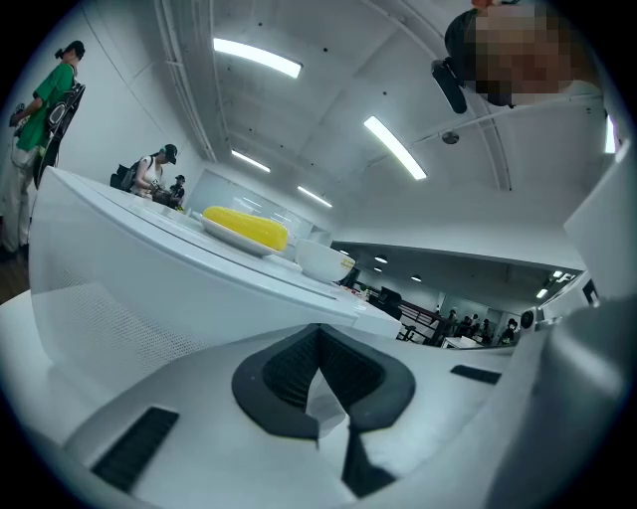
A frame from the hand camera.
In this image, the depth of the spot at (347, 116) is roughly 2.21 m.
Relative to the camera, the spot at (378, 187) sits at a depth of 3.88 m.
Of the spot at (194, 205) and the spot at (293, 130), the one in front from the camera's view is the spot at (293, 130).
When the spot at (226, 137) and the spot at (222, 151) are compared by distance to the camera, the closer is the spot at (226, 137).
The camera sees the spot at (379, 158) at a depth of 2.93 m.
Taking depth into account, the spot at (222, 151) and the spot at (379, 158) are 5.08 m apart.
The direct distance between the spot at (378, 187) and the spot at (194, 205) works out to 5.61 m.
